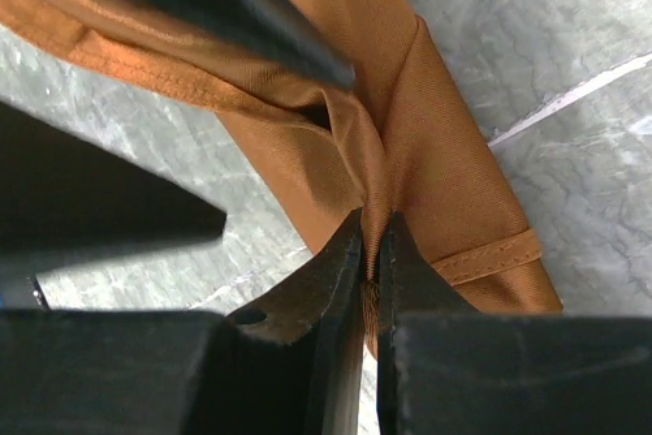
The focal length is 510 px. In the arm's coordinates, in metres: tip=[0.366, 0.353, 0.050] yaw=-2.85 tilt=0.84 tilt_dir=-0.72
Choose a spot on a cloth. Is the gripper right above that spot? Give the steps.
Cloth: pixel (397, 143)
Going straight down, the gripper lands at: (402, 210)
Offset right in the image ~ -0.001 m
Offset up in the image ~ 0.021 m
Image right, in the arm's axes = (cos(yaw), sin(yaw)) = (cos(-2.85), sin(-2.85)) = (-0.958, -0.287)
Image up, in the arm's axes = (-sin(yaw), cos(yaw)) = (0.287, -0.958)
Move = offset right * image right + offset up * image up = -0.001 * (-0.958, -0.287) + 0.021 * (0.287, -0.958) = (0.007, -0.020) m
Target = tip + move = (0.366, 0.353) + (0.007, -0.020) = (0.373, 0.333) m
Length of the move = sqrt(0.007**2 + (-0.020)**2) = 0.021 m
Lined up (within 0.02 m)? 0.021 >= 0.02, so no
